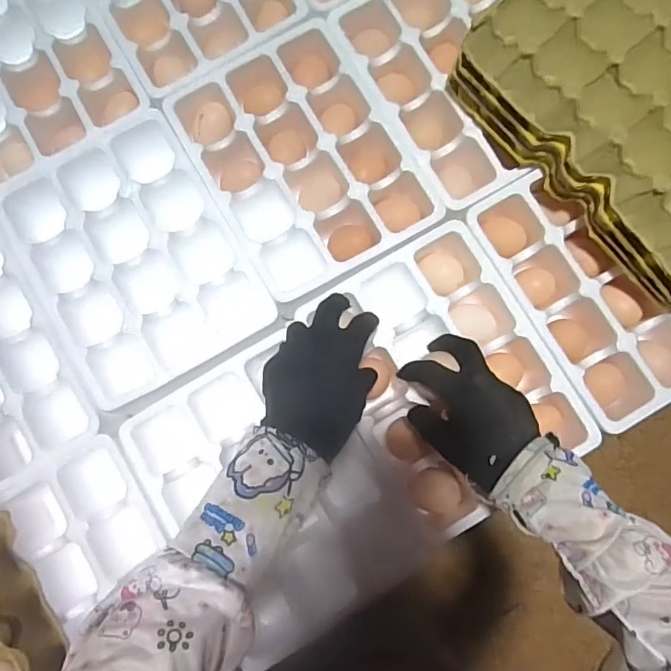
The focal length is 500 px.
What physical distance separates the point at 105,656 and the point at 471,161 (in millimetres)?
510

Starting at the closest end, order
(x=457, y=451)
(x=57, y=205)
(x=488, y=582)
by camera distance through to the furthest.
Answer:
(x=457, y=451)
(x=57, y=205)
(x=488, y=582)

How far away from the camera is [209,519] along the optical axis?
29.2cm

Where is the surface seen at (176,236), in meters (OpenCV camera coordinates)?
(-0.150, -0.093, 0.468)

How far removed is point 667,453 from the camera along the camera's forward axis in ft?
4.06

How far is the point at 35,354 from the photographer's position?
0.46 meters

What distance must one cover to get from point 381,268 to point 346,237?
0.06 metres

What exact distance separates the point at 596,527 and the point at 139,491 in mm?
359

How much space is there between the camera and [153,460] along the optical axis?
440mm

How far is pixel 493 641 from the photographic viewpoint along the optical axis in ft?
3.95

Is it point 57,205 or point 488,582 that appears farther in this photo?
point 488,582

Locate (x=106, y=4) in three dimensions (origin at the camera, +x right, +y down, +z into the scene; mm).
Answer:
(-233, -337, 507)

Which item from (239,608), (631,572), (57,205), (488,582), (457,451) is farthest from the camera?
(488,582)

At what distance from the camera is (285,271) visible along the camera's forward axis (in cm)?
46.3

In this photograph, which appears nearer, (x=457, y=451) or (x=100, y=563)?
(x=457, y=451)

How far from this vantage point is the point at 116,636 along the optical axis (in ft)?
0.82

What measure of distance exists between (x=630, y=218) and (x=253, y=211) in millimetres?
332

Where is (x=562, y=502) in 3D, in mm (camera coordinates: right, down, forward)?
(148, 109, 325)

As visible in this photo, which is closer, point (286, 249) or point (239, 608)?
point (239, 608)

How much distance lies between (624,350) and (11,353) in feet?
1.84

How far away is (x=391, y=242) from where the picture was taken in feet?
1.53

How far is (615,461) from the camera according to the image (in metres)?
1.20

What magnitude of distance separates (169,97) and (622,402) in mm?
527
